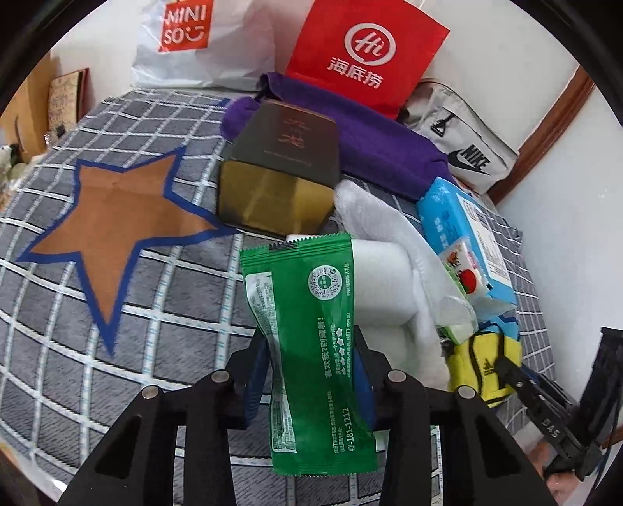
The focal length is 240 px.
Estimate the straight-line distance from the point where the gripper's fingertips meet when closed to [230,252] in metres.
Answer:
0.079

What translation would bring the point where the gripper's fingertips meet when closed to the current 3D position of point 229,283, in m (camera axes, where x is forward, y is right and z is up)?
(0.021, -0.051, 0.026)

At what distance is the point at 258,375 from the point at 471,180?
1.976 feet

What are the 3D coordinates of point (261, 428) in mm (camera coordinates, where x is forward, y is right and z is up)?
(113, -26, -90)

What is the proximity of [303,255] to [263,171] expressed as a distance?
0.064 m

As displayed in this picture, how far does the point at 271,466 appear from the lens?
102mm

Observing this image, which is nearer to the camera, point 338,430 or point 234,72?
point 338,430

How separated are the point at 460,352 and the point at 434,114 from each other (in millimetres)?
463

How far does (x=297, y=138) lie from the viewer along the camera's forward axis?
15.7 centimetres

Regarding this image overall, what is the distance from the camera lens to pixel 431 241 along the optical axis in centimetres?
24.9

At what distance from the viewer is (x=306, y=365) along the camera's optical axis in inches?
3.99

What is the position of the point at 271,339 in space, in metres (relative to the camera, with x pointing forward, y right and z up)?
(0.105, -0.016, -0.031)

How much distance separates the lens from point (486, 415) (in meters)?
0.050

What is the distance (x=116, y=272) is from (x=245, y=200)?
0.104 meters

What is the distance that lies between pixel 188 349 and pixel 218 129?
0.236 m

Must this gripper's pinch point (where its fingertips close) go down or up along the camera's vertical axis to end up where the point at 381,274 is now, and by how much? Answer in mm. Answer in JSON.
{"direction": "up", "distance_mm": 33}

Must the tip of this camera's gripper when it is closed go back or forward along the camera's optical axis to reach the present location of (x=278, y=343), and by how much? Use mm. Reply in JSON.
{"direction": "back", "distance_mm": 27}

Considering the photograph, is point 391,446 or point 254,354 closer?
point 391,446

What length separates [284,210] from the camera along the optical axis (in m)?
0.161

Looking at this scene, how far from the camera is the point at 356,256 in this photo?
12.7 cm

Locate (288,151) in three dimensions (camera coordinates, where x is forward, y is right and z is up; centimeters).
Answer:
(14.4, -1.3, 7.8)

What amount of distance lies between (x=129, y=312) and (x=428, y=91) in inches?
22.43

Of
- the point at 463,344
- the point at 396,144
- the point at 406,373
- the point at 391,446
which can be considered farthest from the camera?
the point at 396,144

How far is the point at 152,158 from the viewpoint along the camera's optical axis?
179 millimetres

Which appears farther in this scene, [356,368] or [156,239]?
[156,239]

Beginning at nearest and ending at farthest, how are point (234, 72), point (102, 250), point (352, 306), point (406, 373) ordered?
1. point (406, 373)
2. point (352, 306)
3. point (102, 250)
4. point (234, 72)

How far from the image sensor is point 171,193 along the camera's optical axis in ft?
0.549
